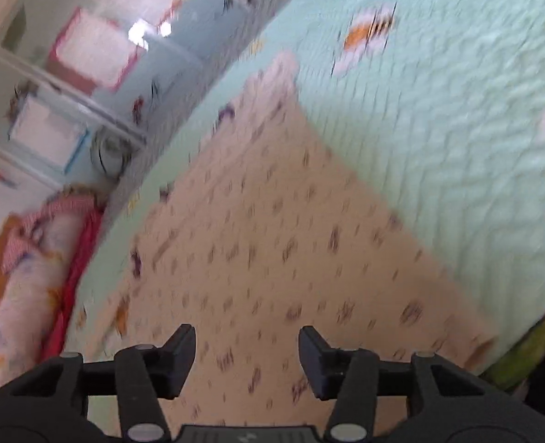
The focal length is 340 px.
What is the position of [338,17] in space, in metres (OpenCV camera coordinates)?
(0.108, -0.324, 0.472)

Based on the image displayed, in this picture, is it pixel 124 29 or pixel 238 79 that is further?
pixel 124 29

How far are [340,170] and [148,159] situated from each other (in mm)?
1038

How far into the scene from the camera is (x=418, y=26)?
0.945 feet

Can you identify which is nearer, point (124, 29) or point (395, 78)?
point (395, 78)

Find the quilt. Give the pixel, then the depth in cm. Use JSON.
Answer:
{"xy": [479, 103], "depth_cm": 18.8}

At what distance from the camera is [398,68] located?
280mm

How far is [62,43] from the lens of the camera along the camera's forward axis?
73.82 inches

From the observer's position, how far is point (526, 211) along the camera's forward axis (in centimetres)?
13.4

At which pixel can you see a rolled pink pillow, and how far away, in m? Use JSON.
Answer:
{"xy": [30, 283], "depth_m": 1.013}

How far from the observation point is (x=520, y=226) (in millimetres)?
133

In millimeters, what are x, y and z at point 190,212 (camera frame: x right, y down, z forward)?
(-115, -14, 481)

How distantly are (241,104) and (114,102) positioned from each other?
208.9 cm

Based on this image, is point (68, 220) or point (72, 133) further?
point (72, 133)

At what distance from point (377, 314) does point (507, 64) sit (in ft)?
0.631

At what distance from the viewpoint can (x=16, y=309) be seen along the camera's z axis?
34.98 inches

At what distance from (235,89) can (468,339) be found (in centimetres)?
68.9

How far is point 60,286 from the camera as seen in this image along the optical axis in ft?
3.696

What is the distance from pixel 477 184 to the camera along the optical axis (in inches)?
6.44
